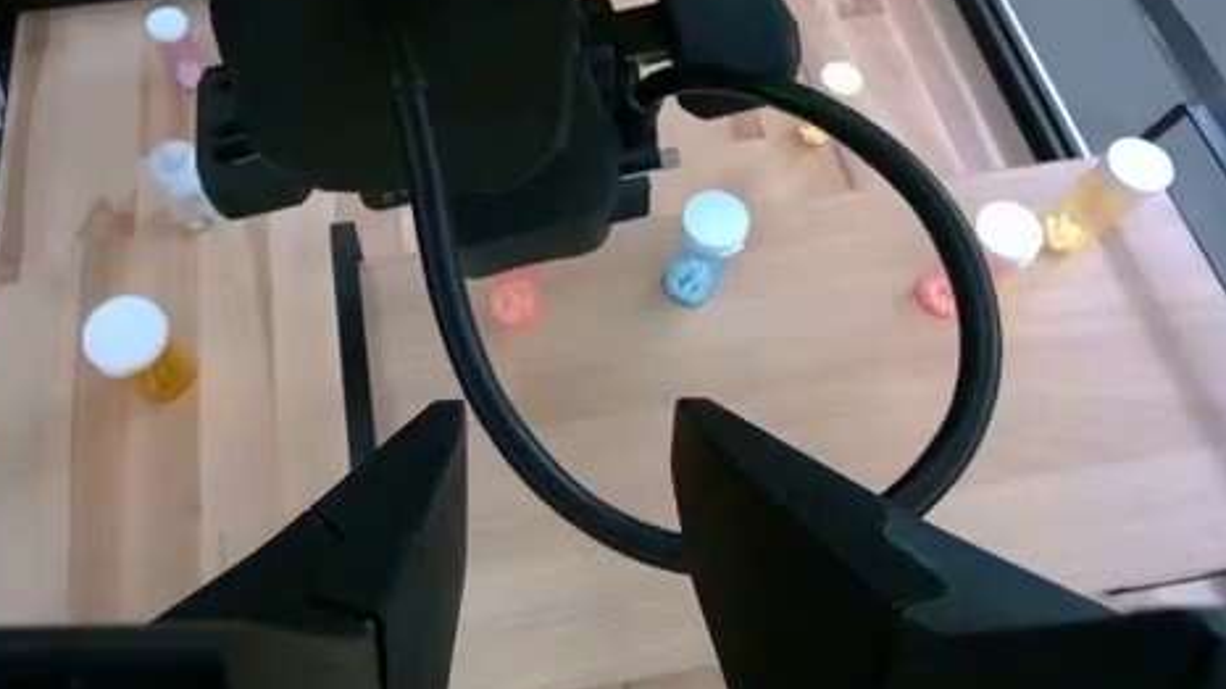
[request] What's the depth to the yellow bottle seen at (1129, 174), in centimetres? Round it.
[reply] 35 cm
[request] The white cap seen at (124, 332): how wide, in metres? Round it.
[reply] 0.04 m
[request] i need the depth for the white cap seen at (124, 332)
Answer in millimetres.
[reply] 473 mm
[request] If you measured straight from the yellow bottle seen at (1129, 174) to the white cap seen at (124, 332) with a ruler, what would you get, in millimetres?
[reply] 491 mm
